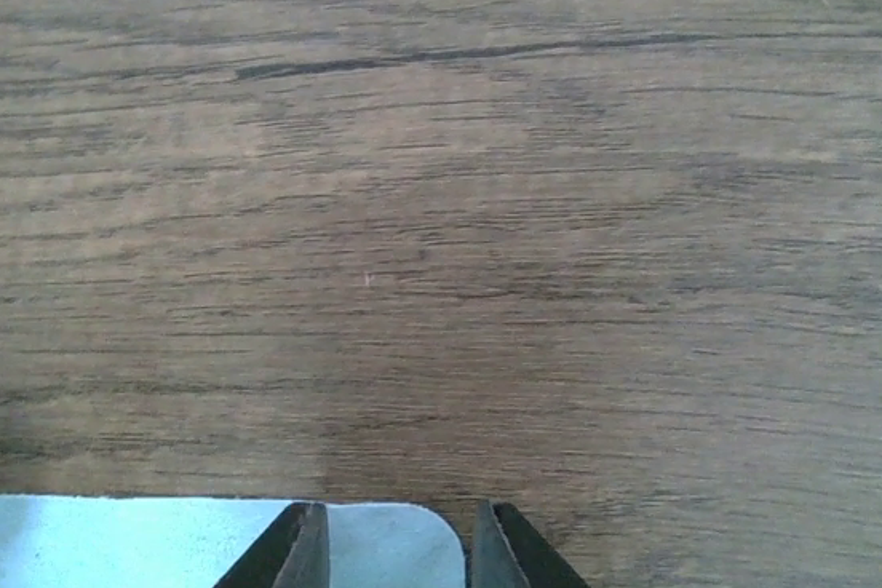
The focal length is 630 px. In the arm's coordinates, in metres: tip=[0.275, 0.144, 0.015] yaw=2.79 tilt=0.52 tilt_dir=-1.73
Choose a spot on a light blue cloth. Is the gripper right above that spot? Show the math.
Light blue cloth: pixel (26, 564)
Where the gripper would land: (403, 533)
Error right in the picture: about -0.065 m
Error up in the picture: about -0.008 m
Picture right, in the arm's axes = (cos(yaw), sin(yaw)) = (cos(2.79), sin(2.79)) = (-0.939, 0.344)
Picture up, in the arm's axes = (-sin(yaw), cos(yaw)) = (-0.344, -0.939)
Move = error right * picture right + error up * picture up = -0.065 * (-0.939, 0.344) + (-0.008) * (-0.344, -0.939) = (0.064, -0.015) m
Target = tip + move = (0.275, 0.144) + (0.064, -0.015) = (0.339, 0.129) m
Length of the move = sqrt(0.064^2 + (-0.015)^2) = 0.066 m
Lined up (within 0.02 m)? 0.066 >= 0.02, so no
